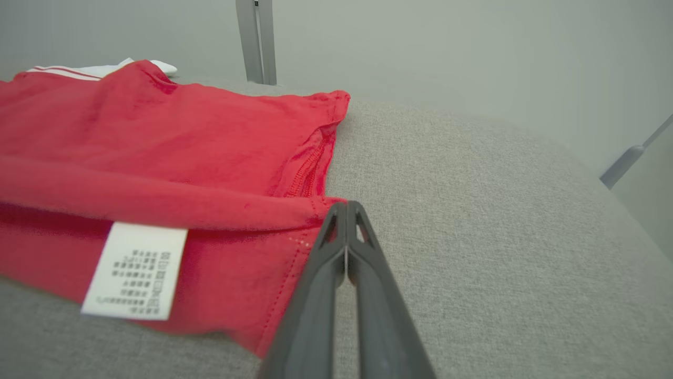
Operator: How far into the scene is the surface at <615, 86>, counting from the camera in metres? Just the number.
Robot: 0.550
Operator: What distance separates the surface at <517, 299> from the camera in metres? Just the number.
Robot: 0.159
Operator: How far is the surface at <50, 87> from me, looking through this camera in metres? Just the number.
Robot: 0.257
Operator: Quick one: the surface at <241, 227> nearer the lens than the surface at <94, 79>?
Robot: yes
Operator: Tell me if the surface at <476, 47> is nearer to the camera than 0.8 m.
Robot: yes
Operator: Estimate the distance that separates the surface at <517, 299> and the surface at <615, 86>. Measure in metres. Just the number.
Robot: 0.713
